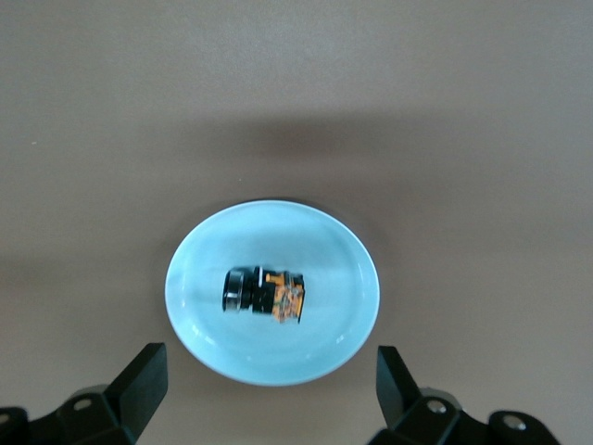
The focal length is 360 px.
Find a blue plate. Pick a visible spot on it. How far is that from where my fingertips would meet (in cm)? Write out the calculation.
Where the fingertips would meet: at (275, 354), depth ≈ 16.4 cm
Blue plate: at (276, 235), depth ≈ 30.3 cm
Forward = object depth − fingertip depth = 30.3 − 16.4 = 13.9 cm
Right of the fingertips ≈ -0.8 cm
Down from the fingertips ≈ -5.0 cm
Total distance = √(forward² + right² + down²) = √(13.9² + (-0.8)² + (-5.0)²) = 14.8 cm
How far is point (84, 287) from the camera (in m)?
0.322
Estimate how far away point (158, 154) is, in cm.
28.2
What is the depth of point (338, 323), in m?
0.330
